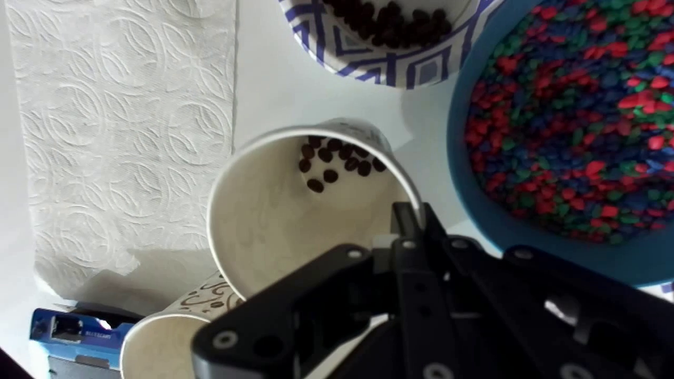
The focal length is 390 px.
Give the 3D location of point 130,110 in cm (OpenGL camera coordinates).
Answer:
(-16.1, 6.3, -29.7)

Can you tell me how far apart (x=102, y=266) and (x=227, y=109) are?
0.623ft

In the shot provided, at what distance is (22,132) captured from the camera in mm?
317

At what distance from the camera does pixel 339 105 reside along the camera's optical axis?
275 millimetres

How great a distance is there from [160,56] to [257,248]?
184 mm

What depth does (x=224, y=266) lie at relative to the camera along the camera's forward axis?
0.159 meters

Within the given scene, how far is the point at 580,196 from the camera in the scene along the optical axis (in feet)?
0.762

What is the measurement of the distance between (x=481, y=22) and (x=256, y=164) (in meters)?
0.153

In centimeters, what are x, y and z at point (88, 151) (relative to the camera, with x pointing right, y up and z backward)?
(-20.4, 3.2, -31.4)

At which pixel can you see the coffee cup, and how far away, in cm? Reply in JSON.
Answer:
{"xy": [263, 226], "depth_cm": 19.2}

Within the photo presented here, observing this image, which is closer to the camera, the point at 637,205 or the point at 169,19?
the point at 637,205

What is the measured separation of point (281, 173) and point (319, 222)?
0.038m

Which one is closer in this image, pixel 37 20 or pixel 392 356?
pixel 392 356

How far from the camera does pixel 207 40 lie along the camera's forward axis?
0.273 meters

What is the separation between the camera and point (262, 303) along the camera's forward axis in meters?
0.098

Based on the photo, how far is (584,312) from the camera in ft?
0.342

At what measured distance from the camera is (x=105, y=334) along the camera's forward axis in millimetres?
317
